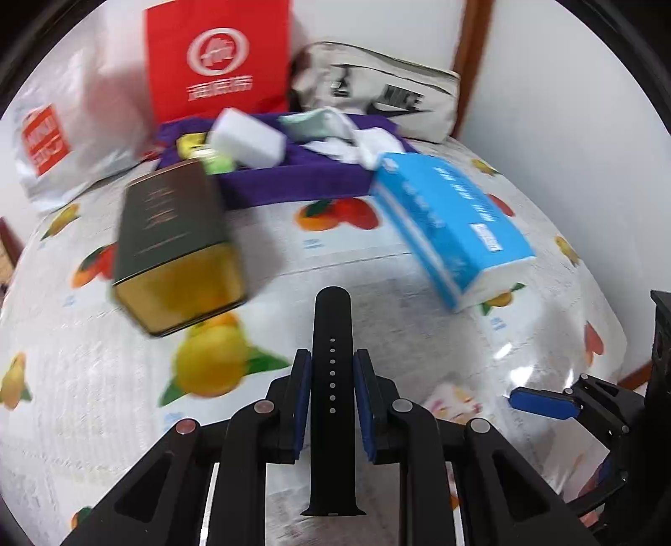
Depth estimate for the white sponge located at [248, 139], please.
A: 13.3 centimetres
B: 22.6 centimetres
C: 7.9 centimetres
B: 22.6 centimetres

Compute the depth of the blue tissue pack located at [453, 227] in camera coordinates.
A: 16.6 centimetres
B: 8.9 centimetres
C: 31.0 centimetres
A: 16.6 centimetres

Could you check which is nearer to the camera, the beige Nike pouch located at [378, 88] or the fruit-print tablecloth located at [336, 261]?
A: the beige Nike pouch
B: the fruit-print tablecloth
B: the fruit-print tablecloth

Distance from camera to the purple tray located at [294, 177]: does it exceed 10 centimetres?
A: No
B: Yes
B: Yes

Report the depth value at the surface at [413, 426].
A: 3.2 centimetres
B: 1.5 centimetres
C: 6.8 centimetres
C: 6.8 centimetres

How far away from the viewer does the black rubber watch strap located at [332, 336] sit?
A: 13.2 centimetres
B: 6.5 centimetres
A: 13.2 centimetres

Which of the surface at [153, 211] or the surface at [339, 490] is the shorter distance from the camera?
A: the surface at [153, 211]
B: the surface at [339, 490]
B: the surface at [339, 490]

